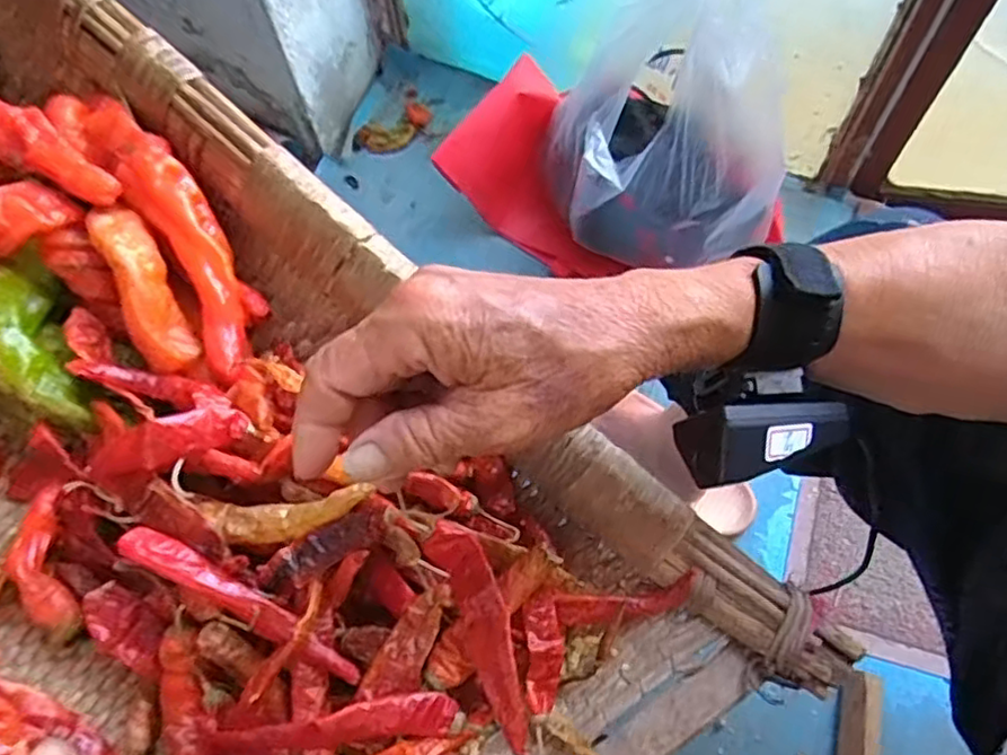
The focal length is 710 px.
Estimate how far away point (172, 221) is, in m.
0.332
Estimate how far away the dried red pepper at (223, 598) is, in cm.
29.0
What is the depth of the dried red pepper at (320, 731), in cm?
28.9
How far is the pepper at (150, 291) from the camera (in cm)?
33.4
